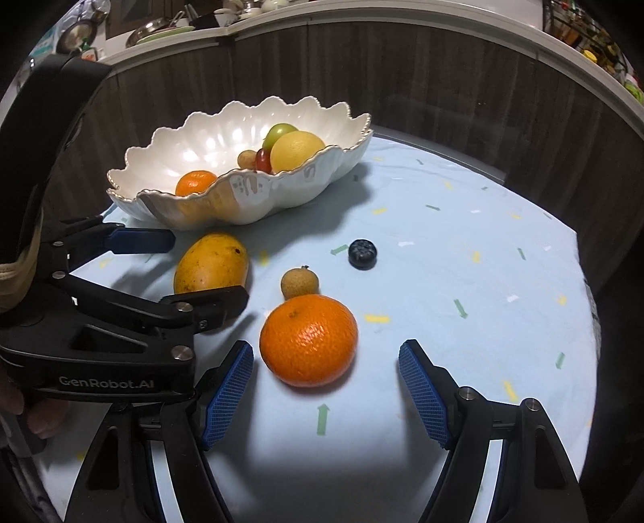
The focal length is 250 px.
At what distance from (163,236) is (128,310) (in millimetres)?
109

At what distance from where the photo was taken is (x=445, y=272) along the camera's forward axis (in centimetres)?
16.9

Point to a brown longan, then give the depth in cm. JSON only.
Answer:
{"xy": [300, 284], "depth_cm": 14.4}

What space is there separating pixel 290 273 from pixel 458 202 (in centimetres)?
20.2

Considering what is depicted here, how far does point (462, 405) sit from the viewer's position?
0.067 metres

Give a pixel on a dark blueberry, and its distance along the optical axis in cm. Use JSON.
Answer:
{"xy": [362, 254], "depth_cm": 17.0}

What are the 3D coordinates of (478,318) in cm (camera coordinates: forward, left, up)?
(14.2, -10.2, -2.7)

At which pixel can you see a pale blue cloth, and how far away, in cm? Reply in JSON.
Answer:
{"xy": [463, 250], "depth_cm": 18.5}

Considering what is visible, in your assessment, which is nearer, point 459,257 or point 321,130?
point 459,257

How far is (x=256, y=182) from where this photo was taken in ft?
0.452

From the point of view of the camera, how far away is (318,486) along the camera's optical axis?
8.5 centimetres

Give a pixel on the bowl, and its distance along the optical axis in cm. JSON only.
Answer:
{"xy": [169, 153], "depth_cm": 25.3}

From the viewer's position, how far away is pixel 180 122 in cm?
63.7

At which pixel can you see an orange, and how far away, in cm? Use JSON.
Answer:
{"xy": [308, 344], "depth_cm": 9.9}

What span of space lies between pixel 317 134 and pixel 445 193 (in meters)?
0.175

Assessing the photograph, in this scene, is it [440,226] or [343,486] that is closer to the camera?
[343,486]

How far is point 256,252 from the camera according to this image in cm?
18.4

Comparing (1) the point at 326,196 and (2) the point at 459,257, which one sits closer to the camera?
(2) the point at 459,257

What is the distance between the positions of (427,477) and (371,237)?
0.558 feet

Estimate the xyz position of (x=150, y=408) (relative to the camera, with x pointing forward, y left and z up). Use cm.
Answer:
(6.4, 6.4, -4.8)

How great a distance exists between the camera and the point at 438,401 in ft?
0.234

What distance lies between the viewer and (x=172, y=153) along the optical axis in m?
0.256
